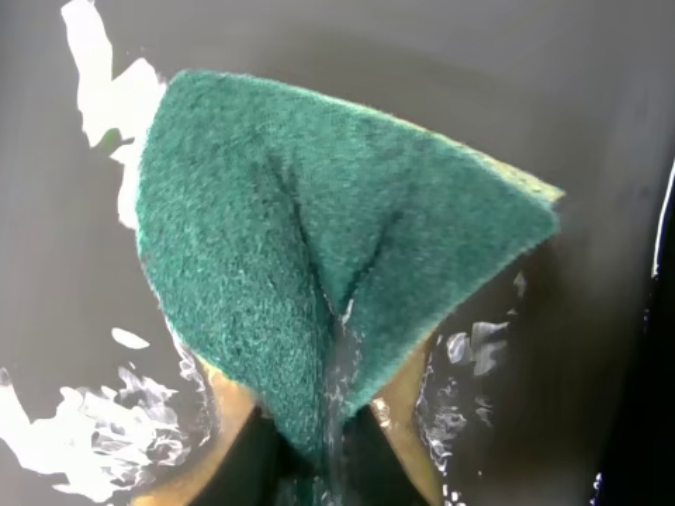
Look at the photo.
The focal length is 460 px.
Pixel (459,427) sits 0.107 m from the camera.
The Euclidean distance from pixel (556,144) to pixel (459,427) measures 0.068 m.
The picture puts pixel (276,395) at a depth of 0.081 m.
